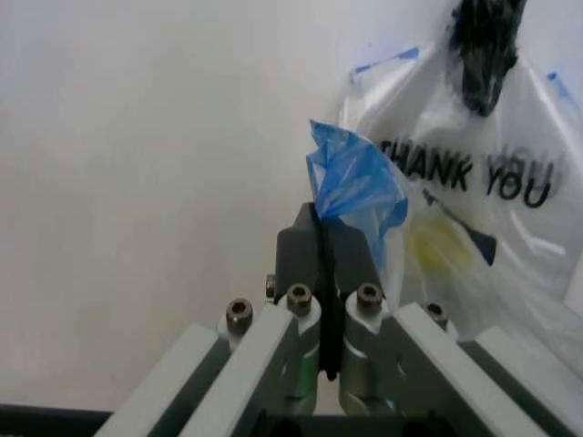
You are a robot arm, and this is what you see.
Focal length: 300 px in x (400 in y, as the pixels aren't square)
camera to the point at column 122, row 269 distance pls
[A] 17.2 in
[B] 8.2 in
[C] 11.9 in
[D] 24.8 in
Answer: [A]
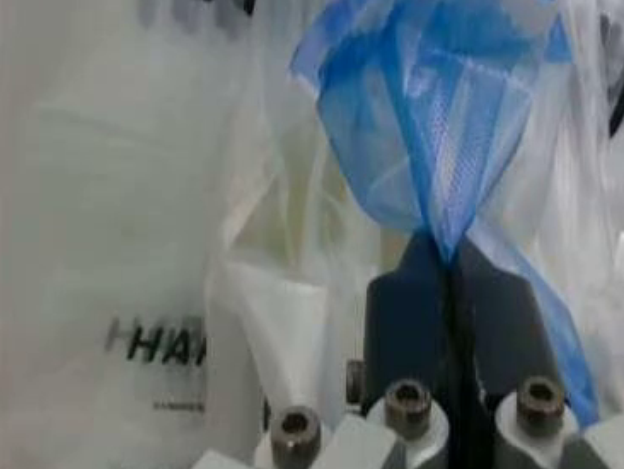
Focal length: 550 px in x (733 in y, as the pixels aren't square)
camera to the point at column 403, row 174 distance pls
[A] 4.9 in
[B] 2.5 in
Answer: [A]
